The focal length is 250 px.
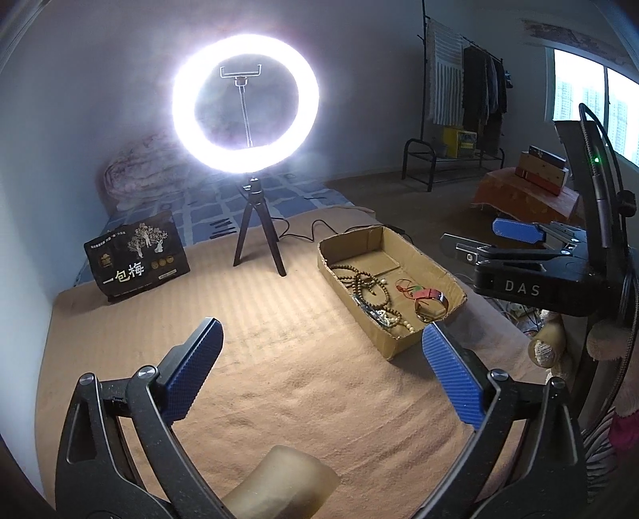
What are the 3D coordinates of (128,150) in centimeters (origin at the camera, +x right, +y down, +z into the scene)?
(-85.8, -45.2, 77.9)

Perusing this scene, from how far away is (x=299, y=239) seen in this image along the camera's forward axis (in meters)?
0.615

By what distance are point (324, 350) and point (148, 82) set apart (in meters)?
1.454

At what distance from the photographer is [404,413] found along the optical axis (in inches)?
10.24

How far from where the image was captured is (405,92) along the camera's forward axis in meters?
1.782

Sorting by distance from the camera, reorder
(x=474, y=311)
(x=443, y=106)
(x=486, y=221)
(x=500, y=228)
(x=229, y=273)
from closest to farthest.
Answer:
(x=500, y=228)
(x=474, y=311)
(x=229, y=273)
(x=486, y=221)
(x=443, y=106)

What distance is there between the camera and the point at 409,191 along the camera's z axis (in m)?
1.769

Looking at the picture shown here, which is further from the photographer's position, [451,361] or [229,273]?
[229,273]

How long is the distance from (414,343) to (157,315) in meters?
0.476

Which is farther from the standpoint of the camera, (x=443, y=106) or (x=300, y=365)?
(x=443, y=106)

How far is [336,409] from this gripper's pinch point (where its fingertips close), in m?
0.223

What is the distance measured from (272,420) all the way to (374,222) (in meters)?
0.570

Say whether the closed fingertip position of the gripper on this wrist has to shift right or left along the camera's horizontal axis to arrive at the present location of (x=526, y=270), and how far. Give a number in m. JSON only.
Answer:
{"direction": "right", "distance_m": 0.109}

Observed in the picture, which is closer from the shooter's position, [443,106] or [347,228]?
[347,228]

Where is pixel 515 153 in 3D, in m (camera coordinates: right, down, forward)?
(2.309, -1.169, 2.050)

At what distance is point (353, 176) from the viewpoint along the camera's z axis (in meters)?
2.030

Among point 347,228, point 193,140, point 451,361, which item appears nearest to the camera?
point 451,361

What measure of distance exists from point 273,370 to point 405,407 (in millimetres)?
195

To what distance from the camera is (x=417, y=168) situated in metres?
2.161

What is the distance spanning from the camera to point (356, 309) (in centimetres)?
36.5

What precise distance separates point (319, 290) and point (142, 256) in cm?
39.3

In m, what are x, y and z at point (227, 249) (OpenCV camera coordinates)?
(-0.233, -0.005, 0.586)

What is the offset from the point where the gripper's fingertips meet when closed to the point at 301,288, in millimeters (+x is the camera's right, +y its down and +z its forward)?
(-36, 36, 340)

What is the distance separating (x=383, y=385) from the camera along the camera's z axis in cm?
30.0

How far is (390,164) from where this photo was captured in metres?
2.117

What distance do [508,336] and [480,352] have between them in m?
0.084

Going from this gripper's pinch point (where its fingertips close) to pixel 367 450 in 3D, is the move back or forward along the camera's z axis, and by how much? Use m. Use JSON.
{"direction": "forward", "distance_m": 0.092}
